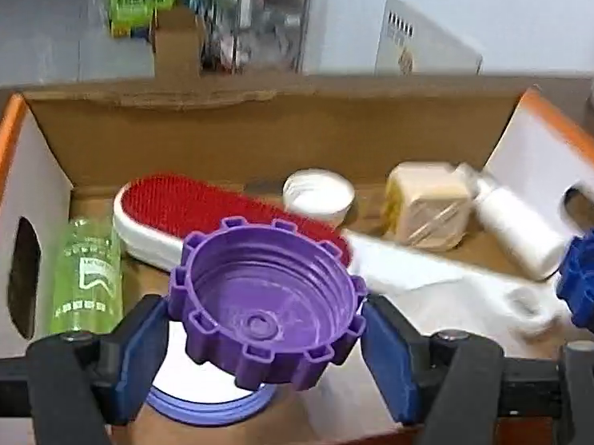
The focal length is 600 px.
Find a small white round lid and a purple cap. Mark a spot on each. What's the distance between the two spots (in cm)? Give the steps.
Small white round lid: at (318, 192), depth ≈ 34.6 cm
Purple cap: at (267, 308), depth ≈ 15.9 cm
Offset across the image ≈ 3.7 cm
Depth offset = 34.6 - 15.9 = 18.7 cm
Straight-line distance = √(offset across the image² + depth offset²) = √(3.7² + 18.7²) = 19.1 cm
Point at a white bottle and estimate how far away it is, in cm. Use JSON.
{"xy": [519, 228], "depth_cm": 32.4}
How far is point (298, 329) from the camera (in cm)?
15.5
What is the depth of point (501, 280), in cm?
27.8
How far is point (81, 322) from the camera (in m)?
0.227
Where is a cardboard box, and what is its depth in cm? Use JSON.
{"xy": [45, 141], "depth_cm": 31.6}
